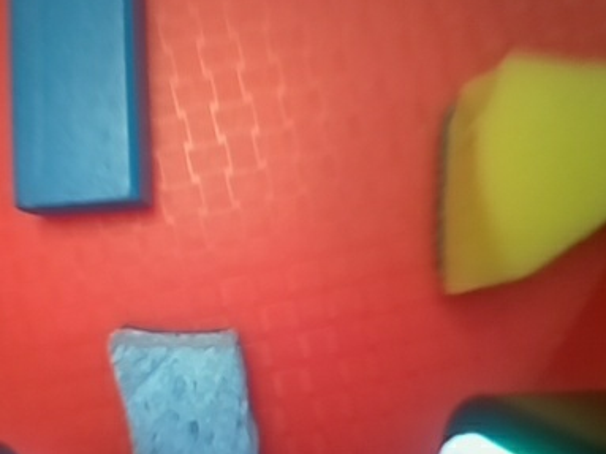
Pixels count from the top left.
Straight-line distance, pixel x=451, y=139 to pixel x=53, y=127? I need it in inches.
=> 3.4 inches
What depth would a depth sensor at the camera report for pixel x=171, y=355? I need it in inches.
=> 4.3 inches
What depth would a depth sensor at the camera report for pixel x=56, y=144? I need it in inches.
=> 4.4 inches
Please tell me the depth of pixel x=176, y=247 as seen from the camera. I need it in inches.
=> 5.0 inches
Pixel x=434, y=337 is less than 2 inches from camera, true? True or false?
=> false
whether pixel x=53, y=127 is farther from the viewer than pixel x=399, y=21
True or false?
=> false
